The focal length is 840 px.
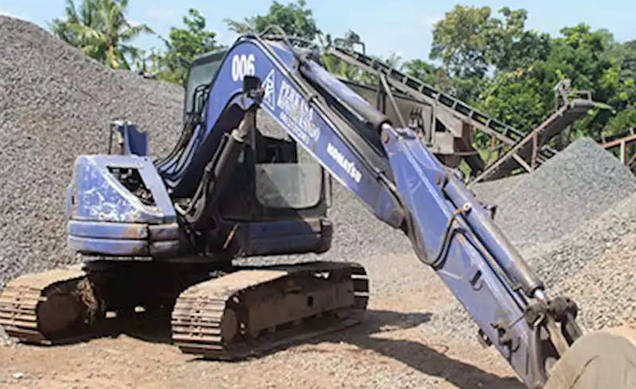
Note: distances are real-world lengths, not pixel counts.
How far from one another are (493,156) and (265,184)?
15.9 metres

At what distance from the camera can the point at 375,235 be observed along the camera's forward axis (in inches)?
679

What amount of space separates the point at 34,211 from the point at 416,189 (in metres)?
7.84

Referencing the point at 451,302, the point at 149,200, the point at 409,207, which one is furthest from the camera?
the point at 451,302

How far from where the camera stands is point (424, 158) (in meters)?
5.80

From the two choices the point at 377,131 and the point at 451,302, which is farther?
the point at 451,302

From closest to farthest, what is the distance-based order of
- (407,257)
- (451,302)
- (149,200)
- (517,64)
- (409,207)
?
(409,207) → (149,200) → (451,302) → (407,257) → (517,64)

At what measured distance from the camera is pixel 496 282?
506 cm

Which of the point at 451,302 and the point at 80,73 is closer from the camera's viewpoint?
the point at 451,302

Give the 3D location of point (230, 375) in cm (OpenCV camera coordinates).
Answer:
(-72, 150, 700)

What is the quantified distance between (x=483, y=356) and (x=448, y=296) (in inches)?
134

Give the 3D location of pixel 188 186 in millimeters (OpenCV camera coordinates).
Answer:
(-1315, -78, 8716)

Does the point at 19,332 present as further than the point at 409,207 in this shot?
Yes

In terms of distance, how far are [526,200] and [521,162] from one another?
395cm

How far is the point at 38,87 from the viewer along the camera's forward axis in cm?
1625

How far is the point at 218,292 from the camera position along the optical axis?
7432 millimetres

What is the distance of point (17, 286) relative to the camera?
848 cm

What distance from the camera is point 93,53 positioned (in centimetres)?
3718

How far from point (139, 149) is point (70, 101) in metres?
7.67

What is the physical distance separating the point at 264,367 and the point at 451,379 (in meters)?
1.62

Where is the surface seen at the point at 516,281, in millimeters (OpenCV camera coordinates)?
(1181, 520, 4937)

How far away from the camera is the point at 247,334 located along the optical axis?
7719mm

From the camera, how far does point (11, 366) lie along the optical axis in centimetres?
766
